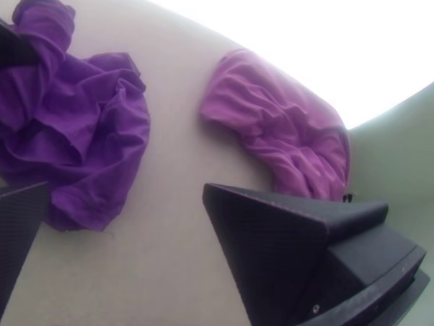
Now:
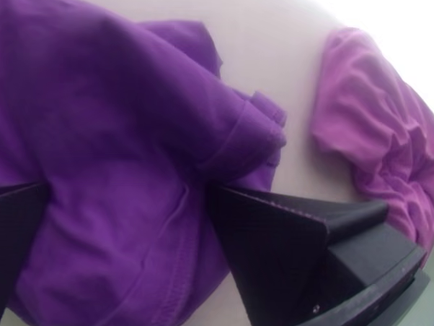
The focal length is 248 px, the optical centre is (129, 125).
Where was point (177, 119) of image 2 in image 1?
[111, 93]
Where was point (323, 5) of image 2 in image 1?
[226, 35]
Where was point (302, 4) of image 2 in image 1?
[207, 37]
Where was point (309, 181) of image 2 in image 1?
[202, 140]
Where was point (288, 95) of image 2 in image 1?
[186, 93]
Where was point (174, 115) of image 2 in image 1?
[109, 91]
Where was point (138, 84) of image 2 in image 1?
[96, 81]
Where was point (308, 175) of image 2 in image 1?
[201, 136]
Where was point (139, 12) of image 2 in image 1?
[100, 51]
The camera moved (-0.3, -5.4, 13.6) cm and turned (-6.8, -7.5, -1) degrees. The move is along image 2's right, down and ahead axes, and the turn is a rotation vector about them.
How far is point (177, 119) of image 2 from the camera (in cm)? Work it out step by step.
In image 1: (111, 93)
Lens distortion: small
With the camera's turn undone = (111, 93) rotated by (6.8, 7.5, 1) degrees = (144, 62)
Shift in y = 62 - 119 = -57 px
Pixels from centre = 62 - 125 = -63 px
Depth = (focal length × move down - pixels from centre × move ahead) / shift = (248 × (-5.4) - (-63) × 13.6) / (-57) = (-1339.2 - (-856.8)) / (-57) = -482.4 / (-57) = 8.5 cm
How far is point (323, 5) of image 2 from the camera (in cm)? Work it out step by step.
In image 1: (226, 35)
Lens distortion: too large to triangulate
Depth ≈ 17.6 cm
